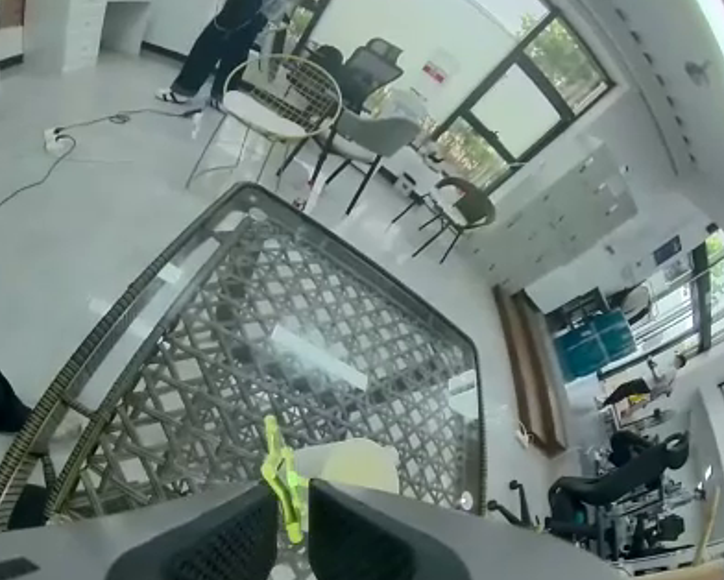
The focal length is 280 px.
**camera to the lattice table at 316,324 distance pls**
Approx. 41.2 cm

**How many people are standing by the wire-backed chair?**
One person is standing there.

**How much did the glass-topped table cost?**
Can't tell from the photo.

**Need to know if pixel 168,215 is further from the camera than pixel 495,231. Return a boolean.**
False

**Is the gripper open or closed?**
The gripper is slightly open, with a narrow gap between its fingers.

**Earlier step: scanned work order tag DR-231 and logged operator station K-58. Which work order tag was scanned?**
The scanned work order tag was DR-231.

